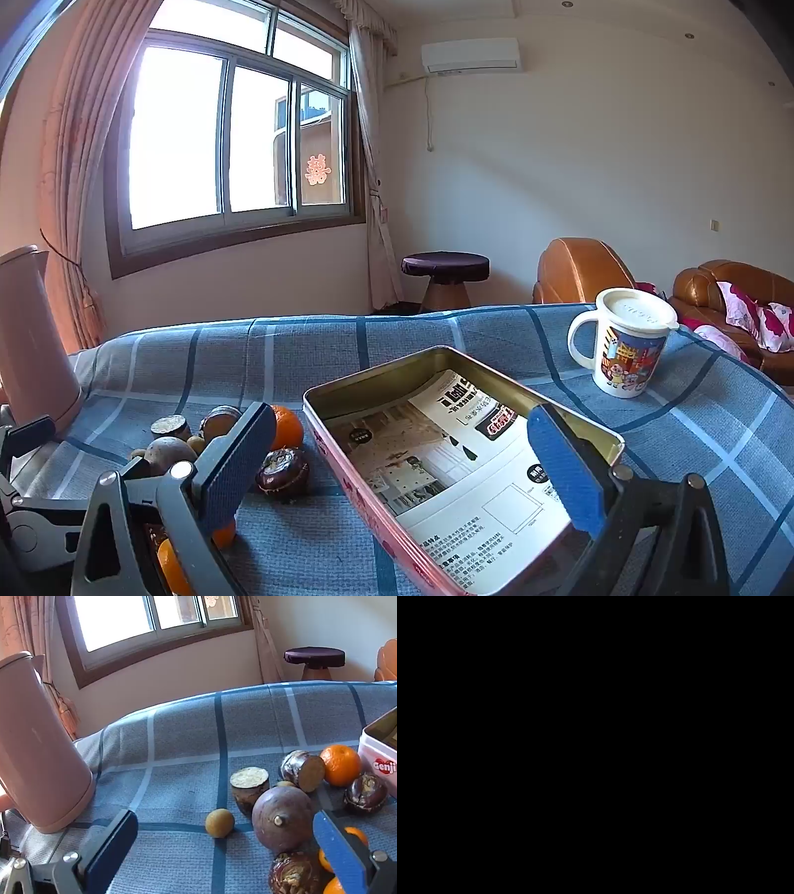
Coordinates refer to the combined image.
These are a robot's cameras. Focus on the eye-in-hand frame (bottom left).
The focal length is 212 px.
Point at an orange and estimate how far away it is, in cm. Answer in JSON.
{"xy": [341, 765], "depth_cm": 18.5}
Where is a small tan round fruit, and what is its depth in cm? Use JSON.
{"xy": [219, 822], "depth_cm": 17.3}
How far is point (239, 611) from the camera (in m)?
1.83
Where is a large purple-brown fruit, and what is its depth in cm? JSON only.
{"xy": [283, 819], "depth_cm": 13.1}
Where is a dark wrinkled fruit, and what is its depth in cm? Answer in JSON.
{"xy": [365, 793], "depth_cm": 15.7}
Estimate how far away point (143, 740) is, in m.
0.30
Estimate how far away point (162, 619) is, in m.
1.22
